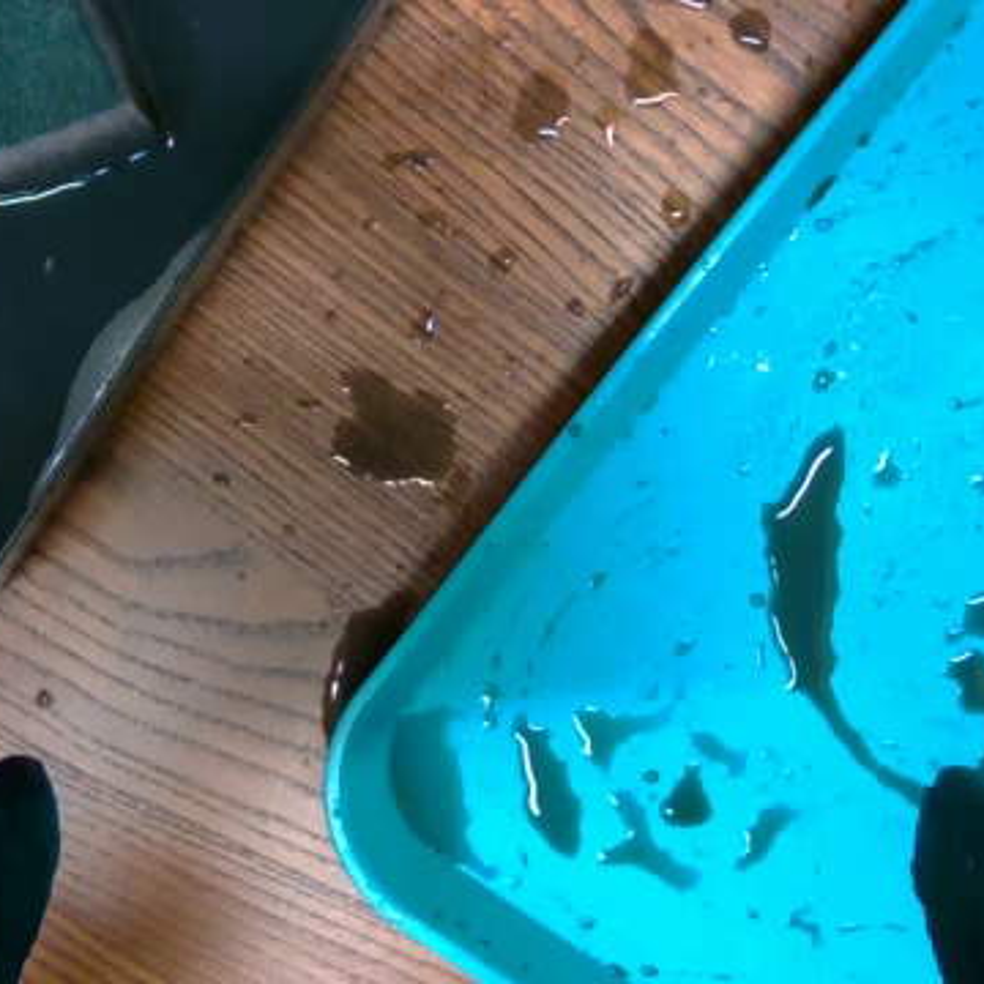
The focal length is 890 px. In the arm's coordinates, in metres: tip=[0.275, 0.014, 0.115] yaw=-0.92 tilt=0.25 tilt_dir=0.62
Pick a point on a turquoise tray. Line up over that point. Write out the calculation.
Turquoise tray: at (925, 528)
Spot straight below the gripper: (479, 539)
Error right in the image ≈ 0.106 m
Error up in the image ≈ 0.002 m
Image right, in the arm's axes = (cos(yaw), sin(yaw)) = (cos(-0.92), sin(-0.92)) = (0.606, -0.796)
Image up, in the arm's axes = (-sin(yaw), cos(yaw)) = (0.796, 0.606)
Move = error right × image right + error up × image up = 0.106 × (0.606, -0.796) + 0.002 × (0.796, 0.606) = (0.066, -0.083) m
Target = tip + move = (0.275, 0.014) + (0.066, -0.083) = (0.341, -0.069) m
Distance to move = √(0.066² + (-0.083)²) = 0.106 m
Lined up to begin with (within 0.02 m)? 0.106 ≥ 0.02, so no
